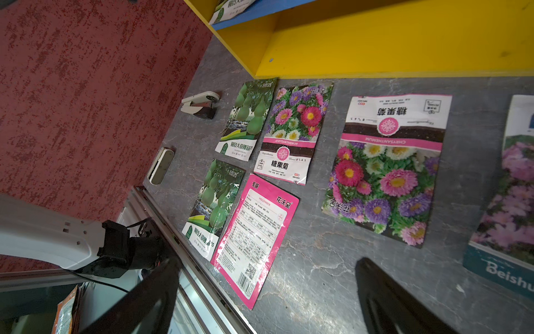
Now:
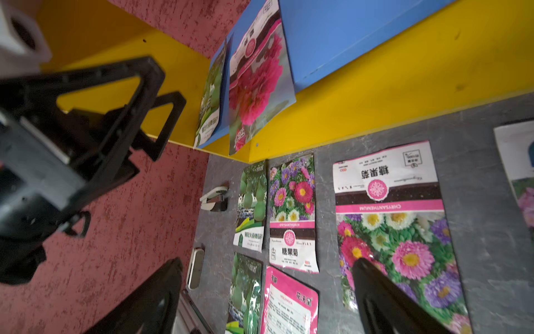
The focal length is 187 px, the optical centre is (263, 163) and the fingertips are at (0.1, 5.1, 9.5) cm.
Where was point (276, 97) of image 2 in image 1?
out of view
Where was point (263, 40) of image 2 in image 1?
out of view
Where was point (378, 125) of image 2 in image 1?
[413, 70]
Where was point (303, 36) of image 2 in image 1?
out of view
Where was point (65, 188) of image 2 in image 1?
out of view
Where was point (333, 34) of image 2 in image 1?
out of view
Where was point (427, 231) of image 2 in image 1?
[421, 163]
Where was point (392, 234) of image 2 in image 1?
[387, 162]
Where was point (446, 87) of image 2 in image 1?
[493, 51]
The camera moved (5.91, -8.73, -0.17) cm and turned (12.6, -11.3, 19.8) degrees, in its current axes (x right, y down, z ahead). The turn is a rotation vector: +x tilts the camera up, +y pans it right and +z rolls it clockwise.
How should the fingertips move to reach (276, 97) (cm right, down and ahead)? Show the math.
Match in image 1: out of view, so can't triangulate
Depth by eye ≈ 17.7 cm
Right of the camera ≈ 1.3 cm
Down from the camera ≈ -5.8 cm
Offset = (right, down, depth) - fingertips = (1.3, -5.8, 17.7) - (0.1, 5.1, 9.5) = (1.2, -10.9, 8.2) cm
Between the fingers? no
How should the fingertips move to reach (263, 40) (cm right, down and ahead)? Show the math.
Match in image 1: out of view, so can't triangulate
Depth by eye ≈ 22.7 cm
Right of the camera ≈ 0.0 cm
Down from the camera ≈ -13.9 cm
Offset = (right, down, depth) - fingertips = (0.0, -13.9, 22.7) - (0.1, 5.1, 9.5) = (-0.1, -19.0, 13.2) cm
Between the fingers? no
